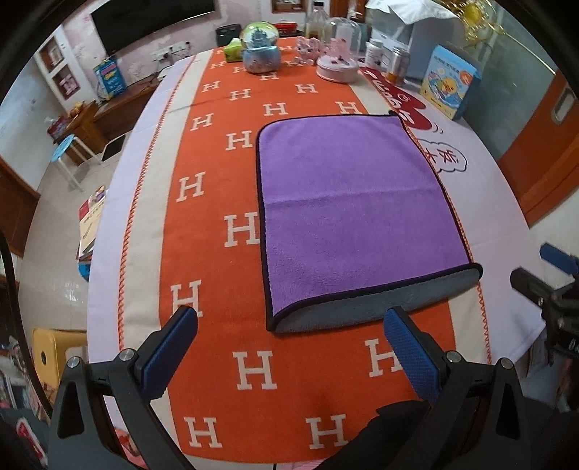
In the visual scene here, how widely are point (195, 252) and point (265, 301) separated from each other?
0.11 metres

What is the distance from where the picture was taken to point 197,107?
1.337ft

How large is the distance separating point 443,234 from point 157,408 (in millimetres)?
463

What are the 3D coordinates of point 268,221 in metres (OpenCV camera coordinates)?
(-0.026, -0.030, 0.282)

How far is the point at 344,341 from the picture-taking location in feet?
0.75

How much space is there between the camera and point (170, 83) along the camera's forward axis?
19.35 inches

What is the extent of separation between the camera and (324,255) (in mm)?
263

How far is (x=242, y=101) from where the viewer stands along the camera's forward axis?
401 mm

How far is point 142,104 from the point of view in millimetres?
1368

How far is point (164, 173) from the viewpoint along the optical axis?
0.33 m

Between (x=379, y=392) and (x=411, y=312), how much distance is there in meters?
0.10

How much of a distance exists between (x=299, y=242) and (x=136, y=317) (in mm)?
244

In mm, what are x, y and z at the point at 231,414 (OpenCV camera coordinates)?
(-66, 196, 197)

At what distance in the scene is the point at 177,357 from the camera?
0.273 ft

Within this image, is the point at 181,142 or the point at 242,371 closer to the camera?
the point at 242,371

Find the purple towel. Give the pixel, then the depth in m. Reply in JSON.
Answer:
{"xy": [362, 210], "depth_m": 0.285}

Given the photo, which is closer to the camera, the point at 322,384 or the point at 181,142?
the point at 322,384

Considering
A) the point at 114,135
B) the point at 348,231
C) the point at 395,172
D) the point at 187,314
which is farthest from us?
the point at 114,135
